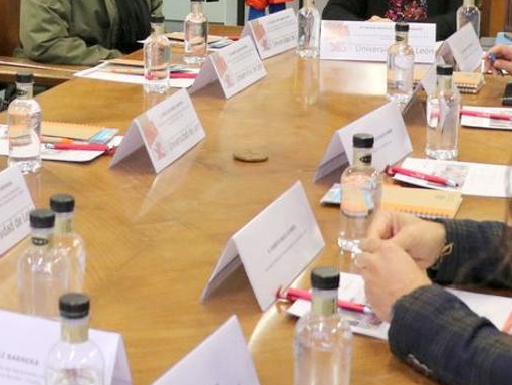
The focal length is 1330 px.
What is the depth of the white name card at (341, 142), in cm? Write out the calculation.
Edges: (314, 177), (405, 124)
Real size: about 20.9 cm
Apparent size = sqrt((405 - 314)^2 + (177 - 124)^2) = 105 px
Depth = focal length * real size / apparent size = 1330 * 20.9 / 105 = 264.7 cm
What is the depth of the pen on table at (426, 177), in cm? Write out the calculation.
Edges: (386, 170), (457, 187)
Real size: about 13.8 cm
Apparent size = sqrt((457 - 386)^2 + (187 - 170)^2) = 73 px
Depth = focal length * real size / apparent size = 1330 * 13.8 / 73 = 251.4 cm
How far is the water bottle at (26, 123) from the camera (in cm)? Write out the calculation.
Edges: (25, 73), (25, 173)
Real size: about 19.8 cm
Apparent size = 173 - 73 = 100 px
Depth = focal length * real size / apparent size = 1330 * 19.8 / 100 = 263.3 cm
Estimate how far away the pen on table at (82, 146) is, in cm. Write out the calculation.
Edges: (44, 144), (111, 147)
Real size: about 13.9 cm
Apparent size = sqrt((111 - 44)^2 + (147 - 144)^2) = 67 px
Depth = focal length * real size / apparent size = 1330 * 13.9 / 67 = 275.9 cm
